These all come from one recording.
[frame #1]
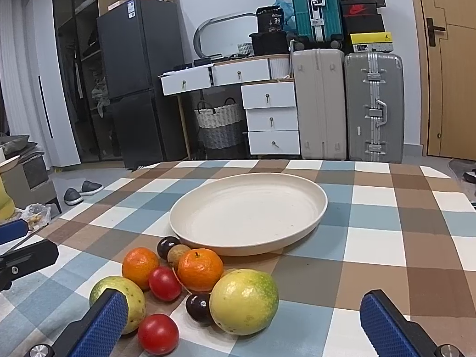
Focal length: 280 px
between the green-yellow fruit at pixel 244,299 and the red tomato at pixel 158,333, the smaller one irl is the red tomato.
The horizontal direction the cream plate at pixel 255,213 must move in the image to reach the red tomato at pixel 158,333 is left.
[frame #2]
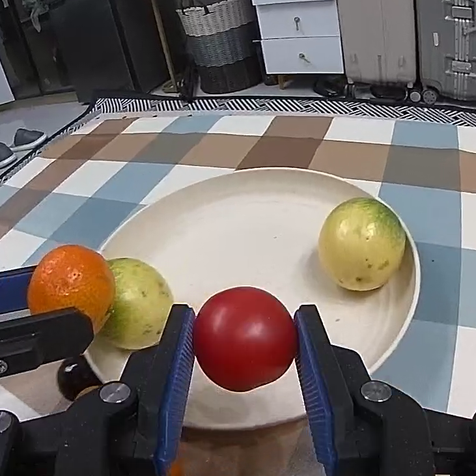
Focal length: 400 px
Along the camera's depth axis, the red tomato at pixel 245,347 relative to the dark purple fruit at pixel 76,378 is closer.
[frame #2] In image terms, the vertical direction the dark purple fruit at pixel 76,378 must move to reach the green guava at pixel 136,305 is up.
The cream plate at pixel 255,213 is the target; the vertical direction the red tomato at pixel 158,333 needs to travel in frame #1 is up.
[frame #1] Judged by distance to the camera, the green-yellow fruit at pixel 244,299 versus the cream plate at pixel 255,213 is closer.
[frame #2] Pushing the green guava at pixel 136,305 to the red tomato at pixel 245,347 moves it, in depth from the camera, closer
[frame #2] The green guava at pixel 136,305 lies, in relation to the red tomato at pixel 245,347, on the left side of it in the image.
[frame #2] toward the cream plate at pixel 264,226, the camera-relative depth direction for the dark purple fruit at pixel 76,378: farther
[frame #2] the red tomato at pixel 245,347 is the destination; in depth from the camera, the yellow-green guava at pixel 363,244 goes closer
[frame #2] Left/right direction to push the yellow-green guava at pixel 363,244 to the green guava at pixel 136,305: left.
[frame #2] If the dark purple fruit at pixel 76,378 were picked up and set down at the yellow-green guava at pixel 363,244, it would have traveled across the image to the right.
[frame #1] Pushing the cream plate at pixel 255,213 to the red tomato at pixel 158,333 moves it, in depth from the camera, closer
